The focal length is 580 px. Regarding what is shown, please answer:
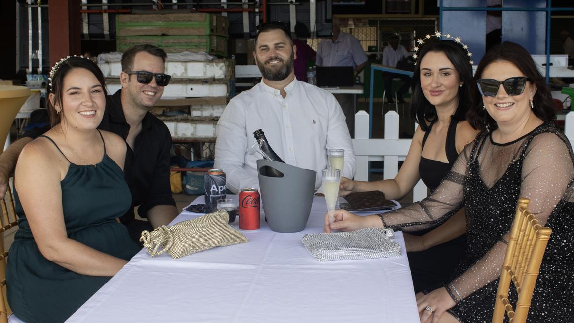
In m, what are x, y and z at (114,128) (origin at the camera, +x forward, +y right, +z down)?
(2.96, -0.87, -0.17)

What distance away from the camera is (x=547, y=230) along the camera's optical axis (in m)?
1.40

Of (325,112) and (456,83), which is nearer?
(456,83)

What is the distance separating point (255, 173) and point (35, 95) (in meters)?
4.01

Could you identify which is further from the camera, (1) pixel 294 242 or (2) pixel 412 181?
(2) pixel 412 181

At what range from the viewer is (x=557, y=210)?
189 cm

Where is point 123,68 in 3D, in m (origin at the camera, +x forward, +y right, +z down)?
(3.10, -0.87, -0.49)

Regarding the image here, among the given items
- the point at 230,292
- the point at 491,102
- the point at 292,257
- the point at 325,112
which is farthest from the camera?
the point at 325,112

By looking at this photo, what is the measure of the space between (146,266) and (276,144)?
1835 millimetres

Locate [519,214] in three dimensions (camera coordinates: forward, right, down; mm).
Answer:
(1663, 666, 152)

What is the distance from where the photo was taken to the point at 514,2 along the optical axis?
21.4ft

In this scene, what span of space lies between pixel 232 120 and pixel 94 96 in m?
1.16

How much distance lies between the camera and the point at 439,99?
2700 mm

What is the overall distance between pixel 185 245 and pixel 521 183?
3.64ft

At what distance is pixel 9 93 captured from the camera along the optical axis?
2.73 m

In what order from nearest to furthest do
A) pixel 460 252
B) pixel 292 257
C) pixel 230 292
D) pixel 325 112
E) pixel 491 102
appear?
pixel 230 292
pixel 292 257
pixel 491 102
pixel 460 252
pixel 325 112

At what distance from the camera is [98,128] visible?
2.89 m

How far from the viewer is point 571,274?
191cm

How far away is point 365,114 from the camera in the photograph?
12.9ft

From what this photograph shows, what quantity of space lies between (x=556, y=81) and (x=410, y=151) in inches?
205

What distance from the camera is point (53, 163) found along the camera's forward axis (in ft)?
6.76

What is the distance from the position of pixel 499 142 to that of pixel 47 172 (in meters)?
1.61

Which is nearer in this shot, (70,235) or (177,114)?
(70,235)
